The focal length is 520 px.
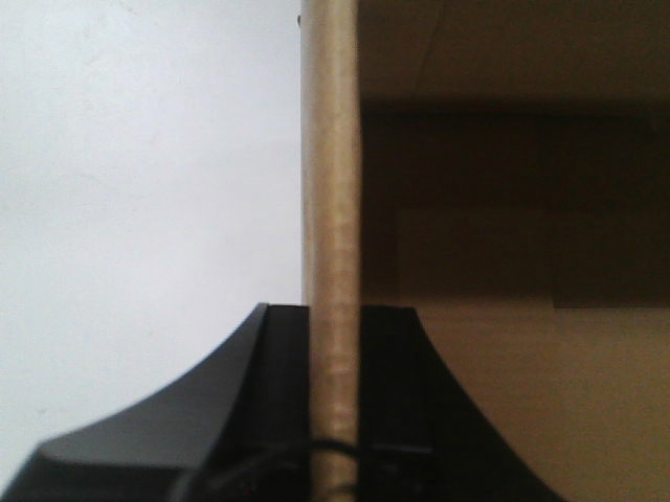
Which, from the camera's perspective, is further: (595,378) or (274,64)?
(274,64)

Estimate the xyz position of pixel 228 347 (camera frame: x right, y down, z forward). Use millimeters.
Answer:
(-17, 22, 95)

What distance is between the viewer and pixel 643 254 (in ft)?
1.111

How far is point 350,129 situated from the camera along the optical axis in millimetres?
92

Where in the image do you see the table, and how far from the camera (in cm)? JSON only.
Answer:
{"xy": [137, 177], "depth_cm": 37.3}

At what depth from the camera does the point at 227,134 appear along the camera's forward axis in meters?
0.385

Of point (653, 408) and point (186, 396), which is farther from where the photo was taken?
point (653, 408)

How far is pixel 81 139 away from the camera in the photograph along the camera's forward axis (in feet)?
1.233

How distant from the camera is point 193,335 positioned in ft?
1.158

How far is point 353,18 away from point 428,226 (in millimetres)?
237

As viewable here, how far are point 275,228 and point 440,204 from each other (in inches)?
4.64

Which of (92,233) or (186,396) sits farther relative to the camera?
(92,233)

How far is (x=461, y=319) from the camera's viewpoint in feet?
1.025

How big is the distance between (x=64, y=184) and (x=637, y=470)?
1.334ft

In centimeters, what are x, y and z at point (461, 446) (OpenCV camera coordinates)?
(1.9, 3.0, 7.3)

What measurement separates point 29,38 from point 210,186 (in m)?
0.178

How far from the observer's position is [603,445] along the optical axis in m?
0.304

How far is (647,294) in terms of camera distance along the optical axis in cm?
32.9
